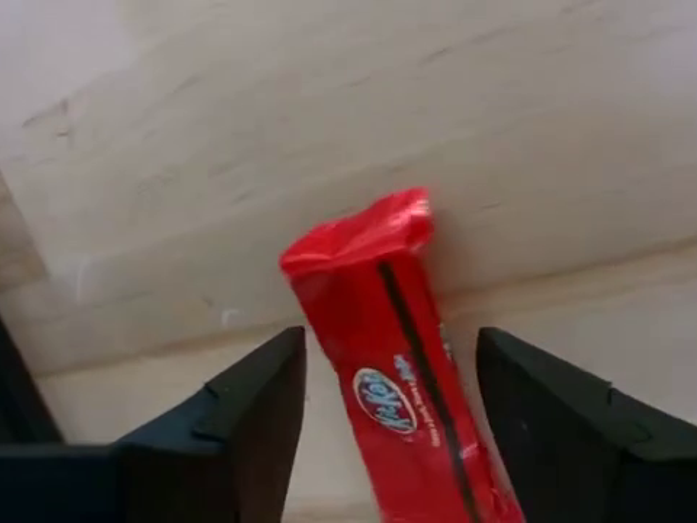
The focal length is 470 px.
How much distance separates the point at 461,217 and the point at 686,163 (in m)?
0.04

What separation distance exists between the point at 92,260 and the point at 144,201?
3.0 centimetres

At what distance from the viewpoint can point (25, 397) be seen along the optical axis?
0.16m

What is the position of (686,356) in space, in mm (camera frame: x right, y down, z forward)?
(70, 20, 96)

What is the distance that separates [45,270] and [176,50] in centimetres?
8.5

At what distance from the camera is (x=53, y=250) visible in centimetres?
14.5

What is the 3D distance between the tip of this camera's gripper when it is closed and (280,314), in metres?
0.03

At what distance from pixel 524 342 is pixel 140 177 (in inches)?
4.10

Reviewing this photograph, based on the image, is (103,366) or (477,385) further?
(103,366)

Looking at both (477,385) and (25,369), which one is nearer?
(477,385)

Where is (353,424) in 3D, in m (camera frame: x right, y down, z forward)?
(0.001, 0.039, 0.112)

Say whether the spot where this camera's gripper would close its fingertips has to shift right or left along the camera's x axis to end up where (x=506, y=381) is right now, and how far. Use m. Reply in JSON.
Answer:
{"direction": "right", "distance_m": 0.020}

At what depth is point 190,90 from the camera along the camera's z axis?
0.11m

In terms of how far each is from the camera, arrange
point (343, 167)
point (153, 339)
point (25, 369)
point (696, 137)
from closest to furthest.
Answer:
point (696, 137) < point (343, 167) < point (153, 339) < point (25, 369)

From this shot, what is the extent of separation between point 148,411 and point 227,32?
0.12 meters

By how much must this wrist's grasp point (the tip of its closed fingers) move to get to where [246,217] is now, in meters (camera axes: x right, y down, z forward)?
(-0.037, -0.031, 0.010)

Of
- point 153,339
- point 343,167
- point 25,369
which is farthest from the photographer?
point 25,369

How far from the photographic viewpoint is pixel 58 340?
0.513 feet

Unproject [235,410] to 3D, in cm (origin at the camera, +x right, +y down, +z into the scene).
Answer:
(-1.6, 2.1, 6.6)

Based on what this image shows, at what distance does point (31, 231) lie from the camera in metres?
0.14

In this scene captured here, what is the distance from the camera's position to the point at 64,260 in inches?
5.68

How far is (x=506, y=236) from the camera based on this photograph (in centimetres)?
10.1

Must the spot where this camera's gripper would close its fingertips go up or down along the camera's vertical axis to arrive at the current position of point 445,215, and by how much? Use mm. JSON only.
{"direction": "up", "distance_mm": 30}

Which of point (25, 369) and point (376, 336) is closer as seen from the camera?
point (376, 336)

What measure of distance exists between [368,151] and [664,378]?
8.0 cm

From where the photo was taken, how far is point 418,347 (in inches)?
3.81

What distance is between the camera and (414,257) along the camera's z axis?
0.09 m
